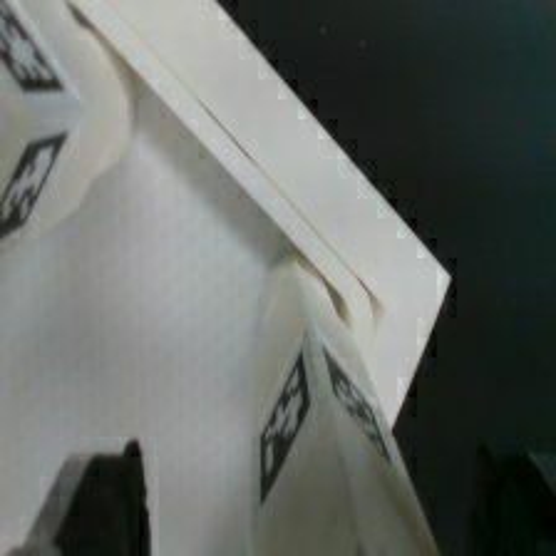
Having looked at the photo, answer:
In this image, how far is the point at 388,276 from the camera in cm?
16.3

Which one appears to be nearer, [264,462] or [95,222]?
[264,462]

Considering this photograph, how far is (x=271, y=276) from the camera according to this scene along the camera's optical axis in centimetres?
18.1

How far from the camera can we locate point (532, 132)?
0.618ft

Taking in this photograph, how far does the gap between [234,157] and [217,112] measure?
0.037ft

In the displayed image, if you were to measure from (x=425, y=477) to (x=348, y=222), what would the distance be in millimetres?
102

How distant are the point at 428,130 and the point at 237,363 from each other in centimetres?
11.0

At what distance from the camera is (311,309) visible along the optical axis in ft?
0.435

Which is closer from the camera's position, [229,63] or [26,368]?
[229,63]

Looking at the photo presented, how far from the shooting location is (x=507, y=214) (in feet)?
0.632

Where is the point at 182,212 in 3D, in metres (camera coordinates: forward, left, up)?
(0.179, 0.045, 0.016)

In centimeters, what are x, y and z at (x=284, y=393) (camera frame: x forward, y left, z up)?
(11.6, -0.1, -2.0)

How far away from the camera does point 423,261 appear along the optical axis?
0.163 m

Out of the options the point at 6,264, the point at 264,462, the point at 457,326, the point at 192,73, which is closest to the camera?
the point at 264,462

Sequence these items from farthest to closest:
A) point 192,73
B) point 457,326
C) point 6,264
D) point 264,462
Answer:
point 457,326
point 6,264
point 192,73
point 264,462

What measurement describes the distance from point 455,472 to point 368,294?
0.091m

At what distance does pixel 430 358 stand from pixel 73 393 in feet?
0.573

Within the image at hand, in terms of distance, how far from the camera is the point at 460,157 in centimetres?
18.7

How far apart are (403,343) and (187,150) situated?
0.347ft

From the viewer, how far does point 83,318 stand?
18.1cm

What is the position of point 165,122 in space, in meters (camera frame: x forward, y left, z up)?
(0.173, 0.051, 0.037)

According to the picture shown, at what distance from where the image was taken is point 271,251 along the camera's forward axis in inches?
7.22

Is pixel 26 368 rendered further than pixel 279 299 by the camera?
Yes
